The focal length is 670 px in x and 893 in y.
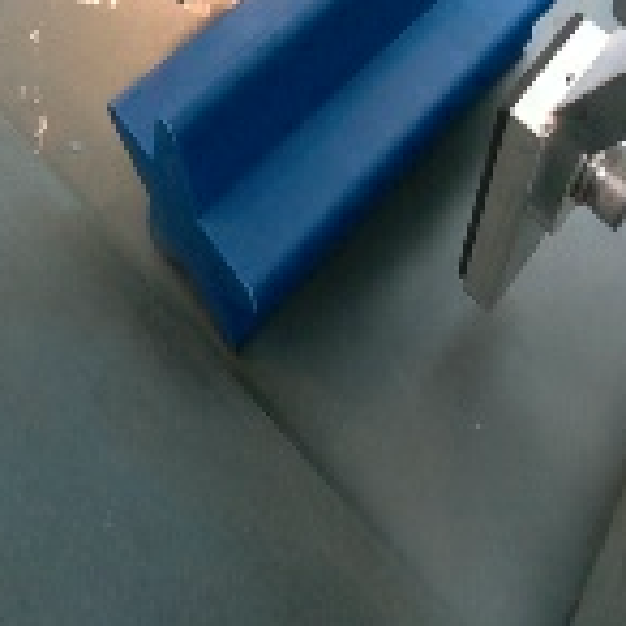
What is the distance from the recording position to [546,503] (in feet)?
0.42

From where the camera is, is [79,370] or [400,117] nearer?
[79,370]

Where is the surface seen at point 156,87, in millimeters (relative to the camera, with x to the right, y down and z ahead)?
(-30, -32, 124)

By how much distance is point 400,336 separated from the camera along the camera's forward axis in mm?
140

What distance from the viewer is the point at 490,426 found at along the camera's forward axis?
0.13 meters

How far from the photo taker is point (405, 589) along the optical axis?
4.37 inches

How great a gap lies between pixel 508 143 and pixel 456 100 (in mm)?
22

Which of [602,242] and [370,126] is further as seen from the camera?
[602,242]

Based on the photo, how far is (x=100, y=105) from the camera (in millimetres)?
158

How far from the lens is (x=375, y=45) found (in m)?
0.13

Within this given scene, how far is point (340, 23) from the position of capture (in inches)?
4.75

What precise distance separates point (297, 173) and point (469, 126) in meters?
0.06

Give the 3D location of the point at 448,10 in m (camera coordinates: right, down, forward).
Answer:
(0.028, -0.047, 0.136)

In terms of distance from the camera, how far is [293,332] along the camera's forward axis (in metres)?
0.14

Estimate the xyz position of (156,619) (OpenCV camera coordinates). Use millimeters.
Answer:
(-18, 26, 79)

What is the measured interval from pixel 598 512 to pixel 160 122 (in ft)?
0.32

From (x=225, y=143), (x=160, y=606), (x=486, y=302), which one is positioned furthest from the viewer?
(x=486, y=302)

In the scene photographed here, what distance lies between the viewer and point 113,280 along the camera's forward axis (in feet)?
0.41

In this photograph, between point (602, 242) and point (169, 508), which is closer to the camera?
point (169, 508)

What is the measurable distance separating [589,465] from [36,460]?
0.10 metres

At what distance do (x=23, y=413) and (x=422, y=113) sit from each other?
80mm

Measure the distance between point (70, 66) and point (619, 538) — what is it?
142 mm

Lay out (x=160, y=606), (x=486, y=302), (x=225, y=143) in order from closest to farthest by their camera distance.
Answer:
(x=160, y=606), (x=225, y=143), (x=486, y=302)
